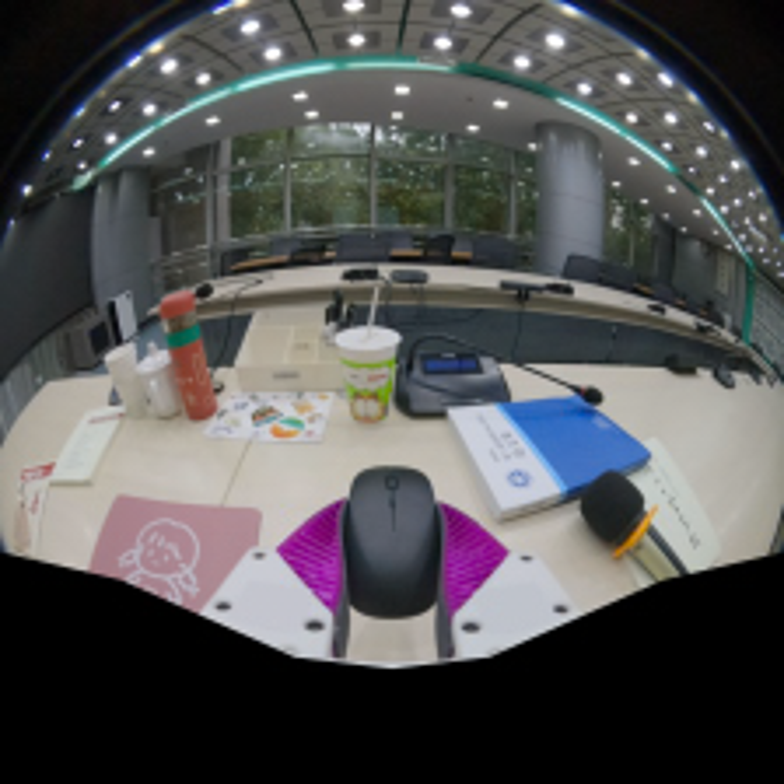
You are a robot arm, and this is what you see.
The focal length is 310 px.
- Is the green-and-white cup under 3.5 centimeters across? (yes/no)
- No
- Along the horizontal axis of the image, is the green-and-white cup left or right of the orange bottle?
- Right
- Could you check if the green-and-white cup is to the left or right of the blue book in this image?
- Left
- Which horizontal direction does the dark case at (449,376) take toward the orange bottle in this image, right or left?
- Left
